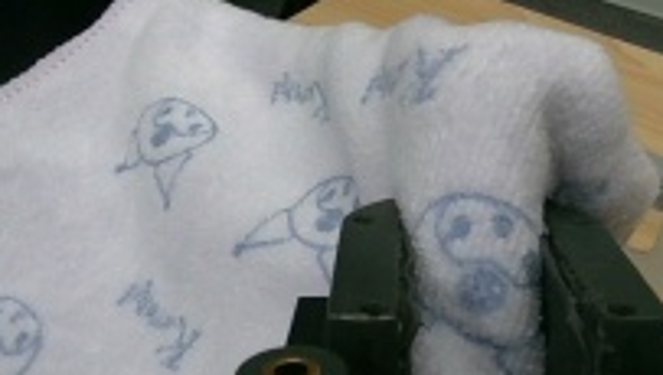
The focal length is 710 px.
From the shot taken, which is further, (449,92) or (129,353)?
(129,353)

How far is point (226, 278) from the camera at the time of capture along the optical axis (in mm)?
121

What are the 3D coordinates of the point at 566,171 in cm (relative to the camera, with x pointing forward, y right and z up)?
(10.2, 3.5, 0.2)

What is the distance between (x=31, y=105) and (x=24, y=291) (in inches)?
2.10

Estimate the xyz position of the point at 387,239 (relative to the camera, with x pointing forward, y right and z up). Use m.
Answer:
(0.090, 0.007, -0.007)

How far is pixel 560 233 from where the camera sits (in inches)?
3.62

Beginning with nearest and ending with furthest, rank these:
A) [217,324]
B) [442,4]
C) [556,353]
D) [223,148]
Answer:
1. [556,353]
2. [217,324]
3. [223,148]
4. [442,4]

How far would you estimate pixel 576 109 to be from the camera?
95 mm

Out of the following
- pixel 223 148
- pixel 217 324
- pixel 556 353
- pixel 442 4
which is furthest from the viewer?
pixel 442 4

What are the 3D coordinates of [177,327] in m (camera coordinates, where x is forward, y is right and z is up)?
(0.120, -0.025, -0.023)

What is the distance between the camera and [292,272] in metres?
0.114

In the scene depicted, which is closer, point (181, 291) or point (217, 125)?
point (181, 291)

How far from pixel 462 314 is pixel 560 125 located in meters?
0.031

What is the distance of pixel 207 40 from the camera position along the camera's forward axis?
0.556ft

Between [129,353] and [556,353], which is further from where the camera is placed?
[129,353]

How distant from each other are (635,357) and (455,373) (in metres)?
0.022

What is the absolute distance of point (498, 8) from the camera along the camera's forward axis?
467mm

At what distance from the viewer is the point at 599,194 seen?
105 millimetres

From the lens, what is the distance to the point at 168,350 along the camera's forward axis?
11.7cm

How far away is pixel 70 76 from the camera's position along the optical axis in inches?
6.97

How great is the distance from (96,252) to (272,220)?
41 millimetres
